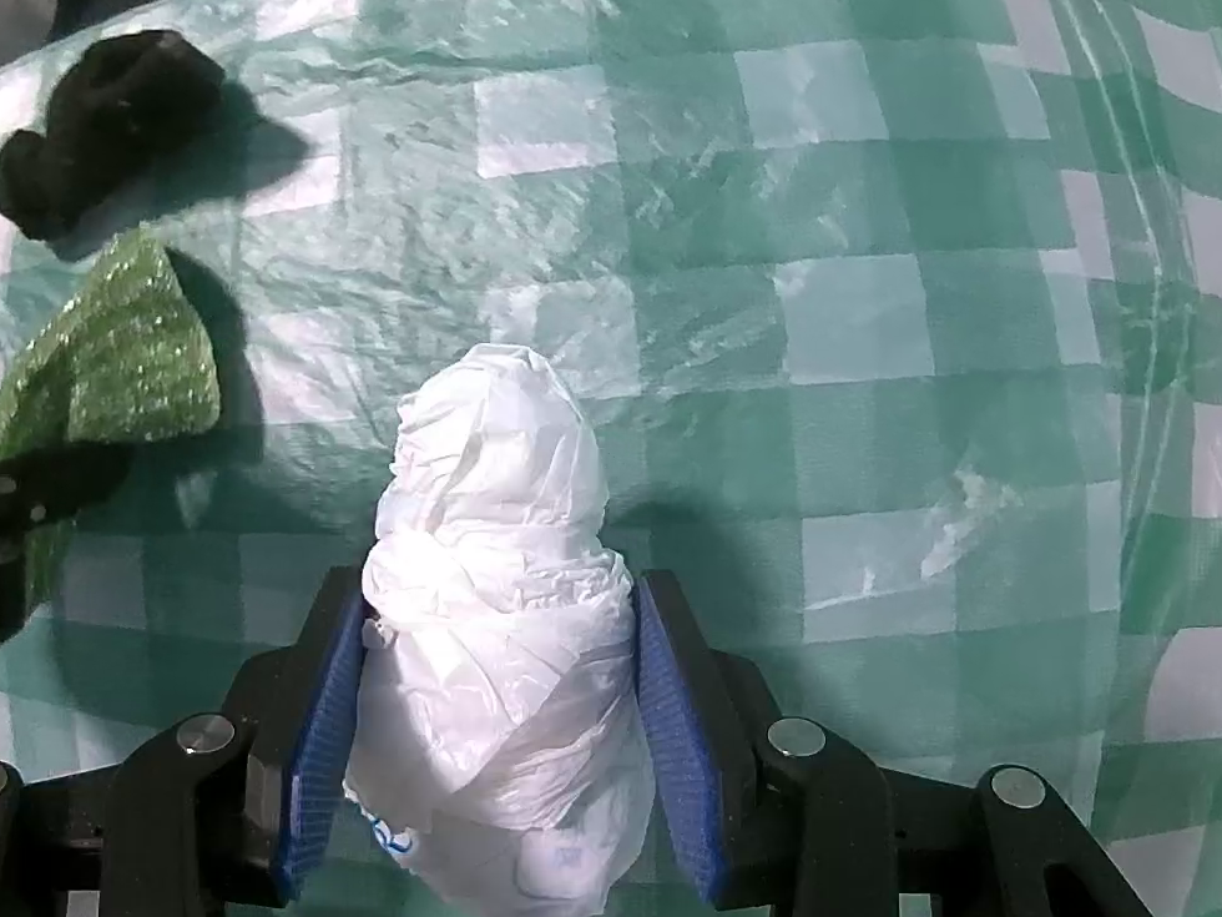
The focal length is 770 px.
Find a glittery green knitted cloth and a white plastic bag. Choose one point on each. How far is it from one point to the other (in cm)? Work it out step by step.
Glittery green knitted cloth: at (125, 364), depth ≈ 18.2 cm
White plastic bag: at (499, 759), depth ≈ 9.5 cm
Difference in the image plane ≈ 11.2 cm
Depth difference = 18.2 − 9.5 = 8.7 cm
Total distance = √(difference in the image plane² + depth difference²) = √(11.2² + 8.7²) = 14.2 cm
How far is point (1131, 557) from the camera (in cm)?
13.4
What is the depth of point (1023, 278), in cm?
15.2
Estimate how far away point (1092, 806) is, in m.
0.126
